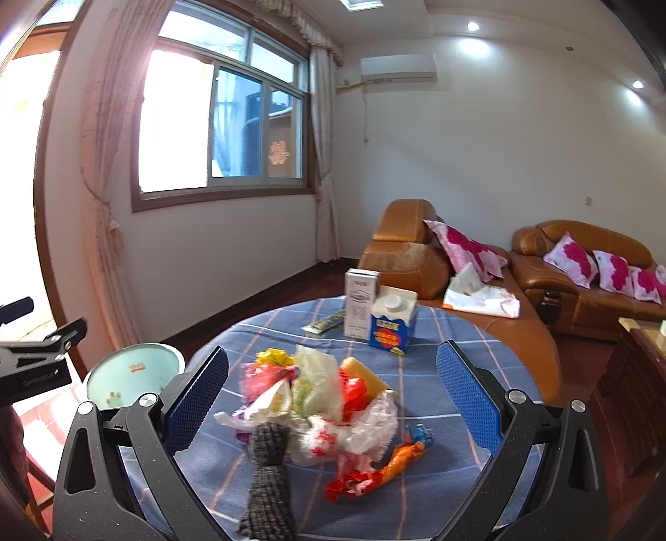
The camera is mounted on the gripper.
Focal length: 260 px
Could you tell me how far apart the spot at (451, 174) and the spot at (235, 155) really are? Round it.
My estimate is 2.0 m.

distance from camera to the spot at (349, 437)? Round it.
I'd say 0.2 m.

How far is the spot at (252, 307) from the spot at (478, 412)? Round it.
About 2.0 m.

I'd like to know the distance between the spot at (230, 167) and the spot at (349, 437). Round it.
Best guess: 1.9 m.

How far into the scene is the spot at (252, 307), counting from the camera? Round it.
It's roughly 2.0 m from the lens.

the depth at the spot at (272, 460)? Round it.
The camera is 0.2 m from the spot at (272, 460).

